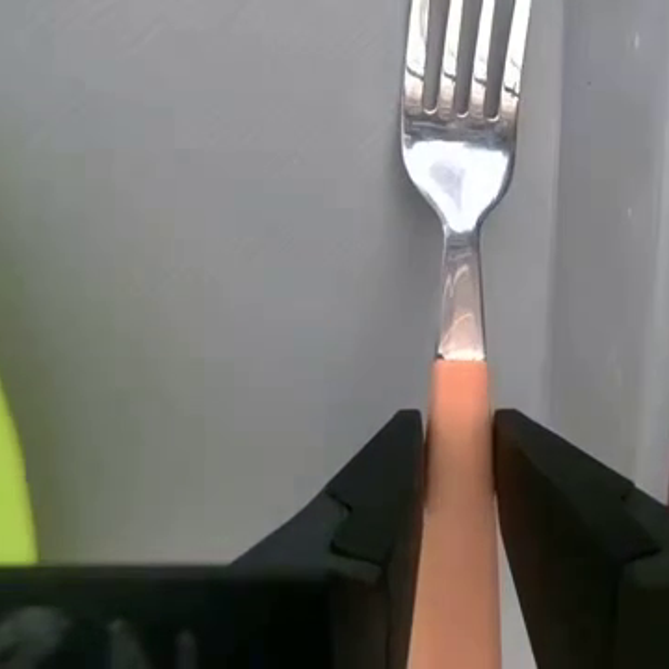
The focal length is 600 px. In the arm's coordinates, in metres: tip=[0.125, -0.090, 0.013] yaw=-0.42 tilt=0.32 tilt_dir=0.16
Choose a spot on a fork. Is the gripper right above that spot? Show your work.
Fork: at (456, 138)
Spot straight below the gripper: (467, 432)
Error right in the picture ≈ 0.001 m
Error up in the picture ≈ 0.053 m
Picture right, in the arm's axes = (cos(yaw), sin(yaw)) = (cos(-0.42), sin(-0.42)) = (0.913, -0.408)
Picture up, in the arm's axes = (-sin(yaw), cos(yaw)) = (0.408, 0.913)
Move = error right × picture right + error up × picture up = 0.001 × (0.913, -0.408) + 0.053 × (0.408, 0.913) = (0.023, 0.048) m
New position = tip + move = (0.125, -0.090) + (0.023, 0.048) = (0.148, -0.042) m
Length of the move = √(0.023² + 0.048²) = 0.053 m
Lined up (within 0.02 m)? 0.053 ≥ 0.02, so no
